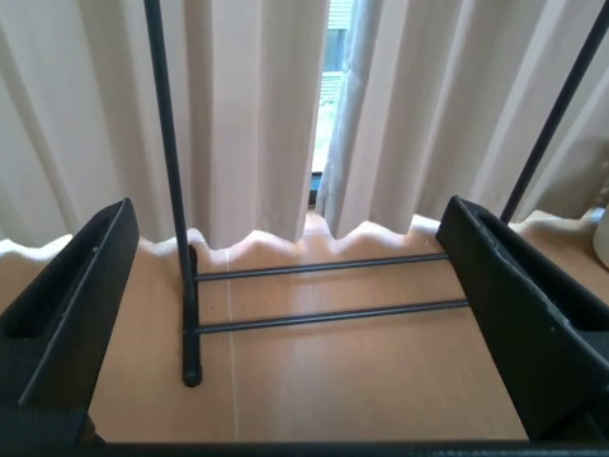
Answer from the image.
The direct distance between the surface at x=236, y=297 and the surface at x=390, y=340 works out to 38.7 centimeters.
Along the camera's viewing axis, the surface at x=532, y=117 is 113.8 centimeters out.
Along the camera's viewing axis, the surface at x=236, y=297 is 105.6 centimeters out.
